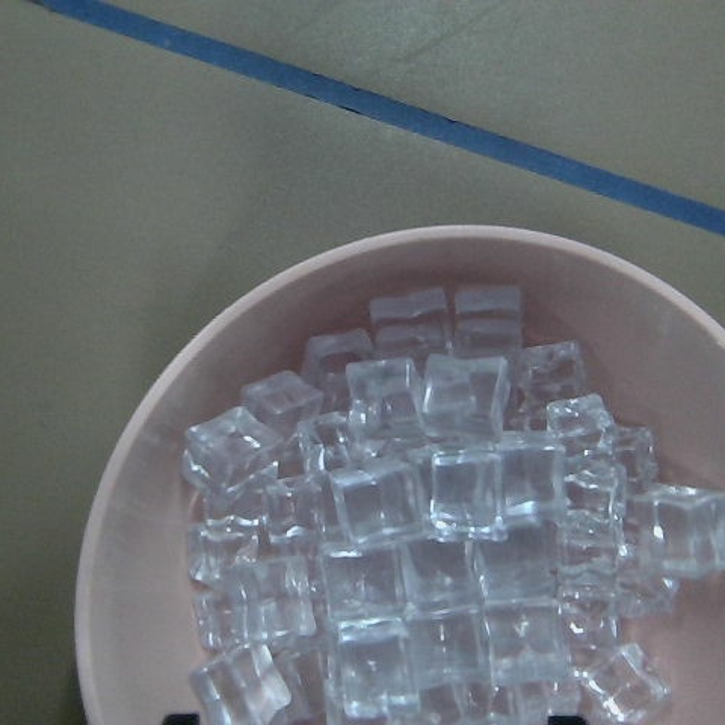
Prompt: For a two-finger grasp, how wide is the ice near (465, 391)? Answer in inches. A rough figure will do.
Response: Around 1in across.

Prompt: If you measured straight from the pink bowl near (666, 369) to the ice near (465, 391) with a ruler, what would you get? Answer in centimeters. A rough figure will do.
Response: Approximately 6cm.

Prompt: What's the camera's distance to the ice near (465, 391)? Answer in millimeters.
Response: About 218mm.

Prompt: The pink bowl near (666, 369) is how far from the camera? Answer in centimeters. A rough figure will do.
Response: I'd say 21cm.

